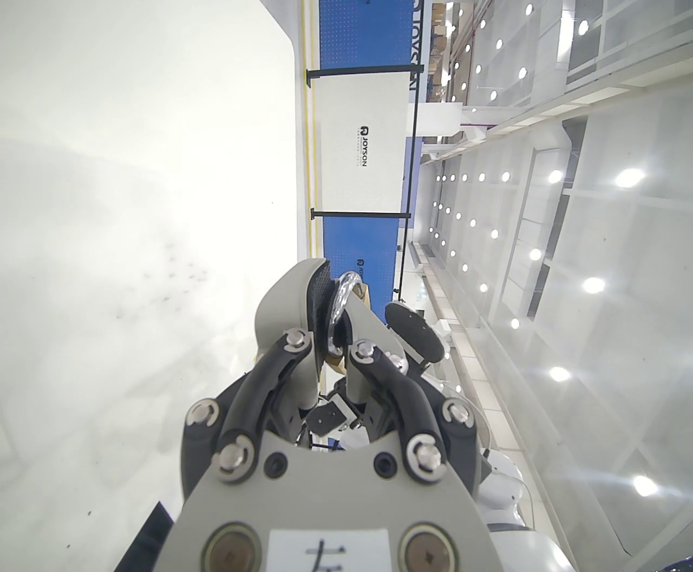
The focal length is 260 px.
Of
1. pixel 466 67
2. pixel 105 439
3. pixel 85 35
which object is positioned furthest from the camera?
pixel 466 67

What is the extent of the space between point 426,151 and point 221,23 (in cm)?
1396.7

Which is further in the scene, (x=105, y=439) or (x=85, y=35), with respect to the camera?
(x=105, y=439)

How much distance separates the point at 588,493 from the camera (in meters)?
5.894

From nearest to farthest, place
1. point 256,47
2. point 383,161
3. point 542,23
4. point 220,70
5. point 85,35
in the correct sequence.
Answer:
point 85,35 < point 220,70 < point 256,47 < point 383,161 < point 542,23

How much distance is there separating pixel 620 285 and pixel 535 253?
9.643 feet

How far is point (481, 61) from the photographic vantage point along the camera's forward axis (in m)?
9.698

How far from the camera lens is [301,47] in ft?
7.737

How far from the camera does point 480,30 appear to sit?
9313mm

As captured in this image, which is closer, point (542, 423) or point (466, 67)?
point (542, 423)

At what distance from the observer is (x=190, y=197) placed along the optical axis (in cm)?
28.5

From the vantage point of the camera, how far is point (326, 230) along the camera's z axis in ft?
10.784

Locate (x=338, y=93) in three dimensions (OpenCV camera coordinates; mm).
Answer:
(18, -2001, 2605)

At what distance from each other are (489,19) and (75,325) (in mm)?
14675

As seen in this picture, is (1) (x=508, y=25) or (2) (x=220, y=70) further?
(1) (x=508, y=25)

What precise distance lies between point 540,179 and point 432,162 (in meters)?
4.680

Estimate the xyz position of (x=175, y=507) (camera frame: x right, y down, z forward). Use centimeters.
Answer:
(-21.5, 29.4, 32.3)

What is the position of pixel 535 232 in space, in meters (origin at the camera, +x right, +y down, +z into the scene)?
(7.294, -2.011, 9.241)

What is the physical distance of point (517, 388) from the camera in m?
8.772

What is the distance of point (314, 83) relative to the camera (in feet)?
8.550

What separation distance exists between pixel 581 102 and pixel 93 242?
9753 millimetres

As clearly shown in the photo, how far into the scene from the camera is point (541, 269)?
9.088 metres

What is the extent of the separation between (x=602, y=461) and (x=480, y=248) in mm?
8124
